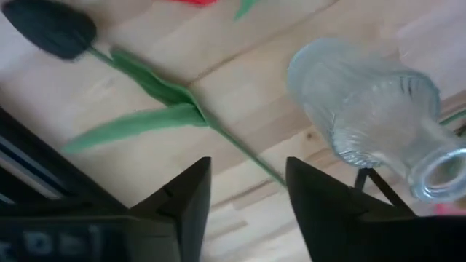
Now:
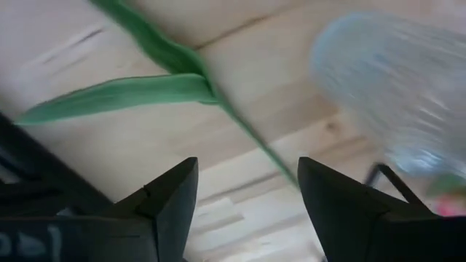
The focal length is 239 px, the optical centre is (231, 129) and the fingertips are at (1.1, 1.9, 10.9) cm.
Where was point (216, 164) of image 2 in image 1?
[216, 174]
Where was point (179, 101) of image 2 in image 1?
[177, 125]
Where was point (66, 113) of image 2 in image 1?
[96, 141]
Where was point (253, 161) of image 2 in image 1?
[247, 170]
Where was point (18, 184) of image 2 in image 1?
[60, 199]
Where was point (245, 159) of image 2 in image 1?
[239, 168]
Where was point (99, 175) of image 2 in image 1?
[120, 190]
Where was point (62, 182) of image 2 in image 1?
[92, 196]
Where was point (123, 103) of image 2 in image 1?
[134, 131]
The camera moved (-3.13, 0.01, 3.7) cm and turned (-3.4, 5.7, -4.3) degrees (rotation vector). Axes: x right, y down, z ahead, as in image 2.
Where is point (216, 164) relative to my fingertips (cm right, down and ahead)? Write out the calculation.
Same point in image 1: (216, 174)
Lens distortion: small
Without the rotation = (216, 174) rotated by (3.4, -5.7, 4.3) degrees = (189, 158)
Shift in x = 189 - 216 = -27 px
Pixels from centre = 189 - 231 = -42 px
Depth = (focal length * move right - pixels from centre * move ahead) / shift = (239 * (-3.13) - (-42) * 3.7) / (-27) = (-748.07 - (-155.4)) / (-27) = -592.67 / (-27) = 22.0 cm
Right of the camera = (x - centre x) * depth / focal length = (216 - 231) * 22.0 / 239 = -1.4 cm
Down from the camera = (y - centre y) * depth / focal length = (164 - 129) * 22.0 / 239 = 3.2 cm
Offset = (right, down, depth) - fingertips = (-1.4, 3.2, 22.0) - (1.1, 1.9, 10.9) = (-2.5, 1.3, 11.1) cm
If I closed now, would that point be between the fingertips? no
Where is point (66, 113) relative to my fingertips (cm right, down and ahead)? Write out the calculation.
Same point in image 1: (96, 141)
Lens distortion: small
Without the rotation = (96, 141) rotated by (3.4, -5.7, 4.3) degrees = (63, 115)
Shift in x = 63 - 66 = -3 px, too small to triangulate
Depth ≈ 10.4 cm
Right of the camera = (x - centre x) * depth / focal length = (66 - 231) * 10.4 / 239 = -7.2 cm
Down from the camera = (y - centre y) * depth / focal length = (113 - 129) * 10.4 / 239 = -0.7 cm
Offset = (right, down, depth) - fingertips = (-7.2, -0.7, 10.4) - (1.1, 1.9, 10.9) = (-8.3, -2.6, -0.5) cm
If I closed now, would that point be between the fingertips? no
